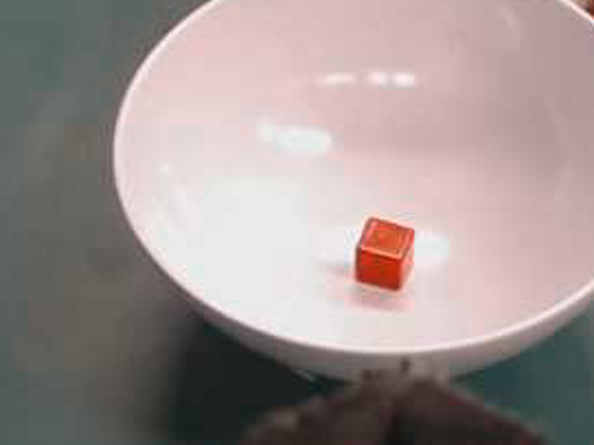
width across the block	17mm
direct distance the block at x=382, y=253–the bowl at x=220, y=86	71mm
